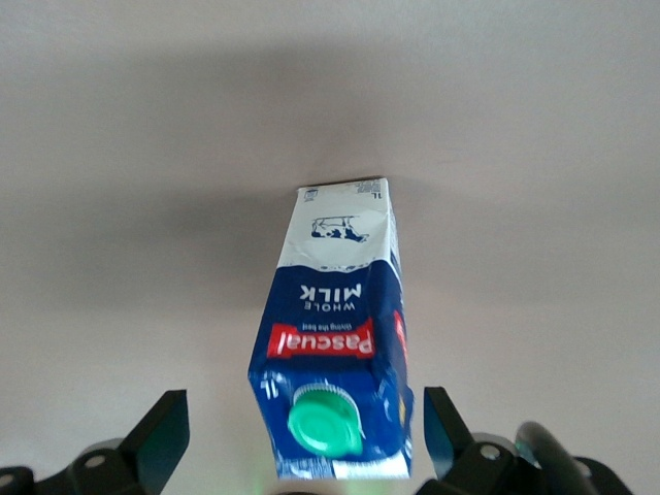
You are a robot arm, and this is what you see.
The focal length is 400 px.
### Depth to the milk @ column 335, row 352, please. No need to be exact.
Its depth is about 0.17 m.

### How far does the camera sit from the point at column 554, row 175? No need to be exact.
It's roughly 0.32 m from the lens.

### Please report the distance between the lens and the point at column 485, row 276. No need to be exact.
It's roughly 0.37 m from the lens.

